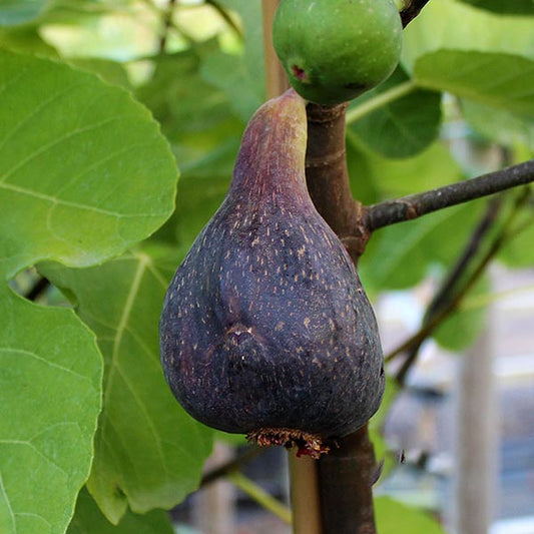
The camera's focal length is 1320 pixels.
So how long's the ripe purple fig at pixel (272,306) in millimeters? Digits only. 66
Edge to edge, how wide is the ripe purple fig at pixel (272,306) in millimeters? Digits only. 40
What's the distance from my viewpoint to the tree twig at pixel (459,293) in millimeters? Digits only. 514
